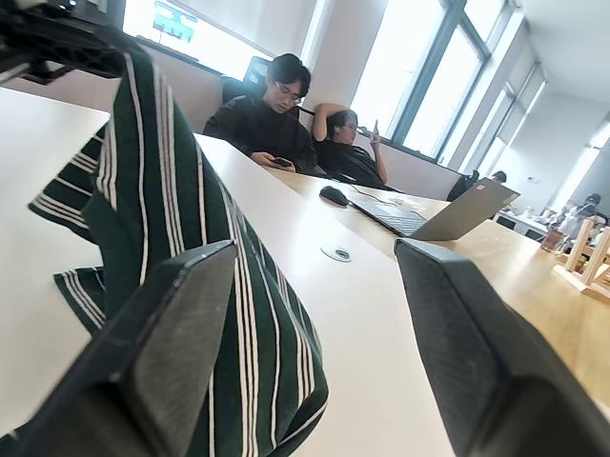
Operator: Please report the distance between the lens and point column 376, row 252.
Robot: That's 55.3 cm.
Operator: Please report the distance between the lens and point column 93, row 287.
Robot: That's 24.9 cm.
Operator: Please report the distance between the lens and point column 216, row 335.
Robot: That's 8.9 cm.
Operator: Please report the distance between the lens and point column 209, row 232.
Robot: That's 16.0 cm.
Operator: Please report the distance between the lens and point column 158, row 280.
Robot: That's 6.8 cm.
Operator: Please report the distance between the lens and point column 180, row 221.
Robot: That's 16.0 cm.
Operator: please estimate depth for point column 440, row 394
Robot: Maybe 7.2 cm.
